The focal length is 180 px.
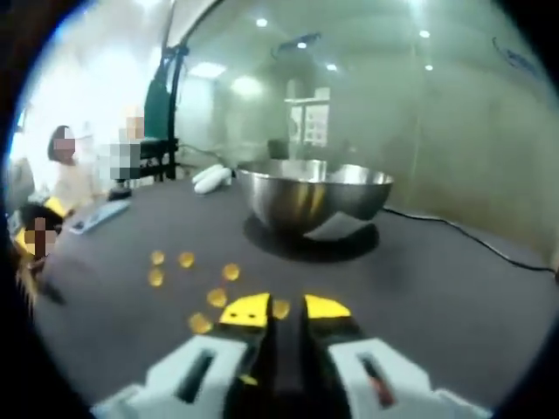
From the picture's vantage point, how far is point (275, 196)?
162 mm

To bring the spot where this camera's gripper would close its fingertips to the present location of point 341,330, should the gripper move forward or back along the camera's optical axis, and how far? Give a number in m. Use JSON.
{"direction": "back", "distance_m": 0.062}

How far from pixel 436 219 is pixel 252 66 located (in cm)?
87.6

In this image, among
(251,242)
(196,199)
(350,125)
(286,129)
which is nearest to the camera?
(251,242)

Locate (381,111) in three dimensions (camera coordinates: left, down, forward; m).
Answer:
(-0.243, -0.258, 0.380)

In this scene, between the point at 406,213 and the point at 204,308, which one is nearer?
the point at 204,308

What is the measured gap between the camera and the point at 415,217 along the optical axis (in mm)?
322

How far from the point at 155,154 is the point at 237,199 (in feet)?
1.969

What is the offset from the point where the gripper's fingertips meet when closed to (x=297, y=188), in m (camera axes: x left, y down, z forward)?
(0.003, -0.073, 0.019)

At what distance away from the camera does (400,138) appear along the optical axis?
369 mm

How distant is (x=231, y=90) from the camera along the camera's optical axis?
29.75 inches

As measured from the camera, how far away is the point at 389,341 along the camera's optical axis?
0.092 m

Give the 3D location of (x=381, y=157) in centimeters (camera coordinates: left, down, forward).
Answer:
(-24.6, -13.9, 42.2)

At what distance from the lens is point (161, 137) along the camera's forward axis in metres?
0.661

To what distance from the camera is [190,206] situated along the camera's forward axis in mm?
335

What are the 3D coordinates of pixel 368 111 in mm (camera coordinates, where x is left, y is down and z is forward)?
(-216, -266, 405)

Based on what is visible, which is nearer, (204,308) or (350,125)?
(204,308)

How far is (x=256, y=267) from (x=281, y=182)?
90 mm

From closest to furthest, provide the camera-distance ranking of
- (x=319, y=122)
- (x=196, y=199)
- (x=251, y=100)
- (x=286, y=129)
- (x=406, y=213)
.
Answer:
1. (x=406, y=213)
2. (x=196, y=199)
3. (x=319, y=122)
4. (x=286, y=129)
5. (x=251, y=100)

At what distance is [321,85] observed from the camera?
46.8 cm

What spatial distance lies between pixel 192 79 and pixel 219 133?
731 mm

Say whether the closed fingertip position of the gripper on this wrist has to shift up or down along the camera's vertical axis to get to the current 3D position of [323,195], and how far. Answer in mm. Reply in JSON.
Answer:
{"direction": "up", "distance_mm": 68}

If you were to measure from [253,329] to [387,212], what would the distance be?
37.0 cm

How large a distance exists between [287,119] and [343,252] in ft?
1.782

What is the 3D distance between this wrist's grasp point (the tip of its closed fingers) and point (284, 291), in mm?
30

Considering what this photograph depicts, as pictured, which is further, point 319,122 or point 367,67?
point 319,122

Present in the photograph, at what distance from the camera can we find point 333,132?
49.9cm
